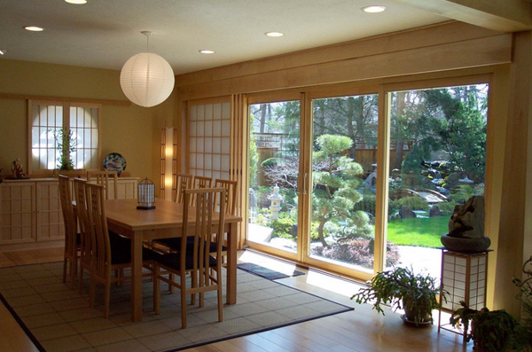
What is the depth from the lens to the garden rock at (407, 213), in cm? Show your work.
Edges: (399, 215), (416, 215)
Real size across the line of sight ~ 15.7 cm
Size in pixels = 416 - 399 = 17 px
Focal length ~ 530 px
Distance from the camera = focal length * real size / size in pixels = 530 * 15.7 / 17 = 489.5 cm
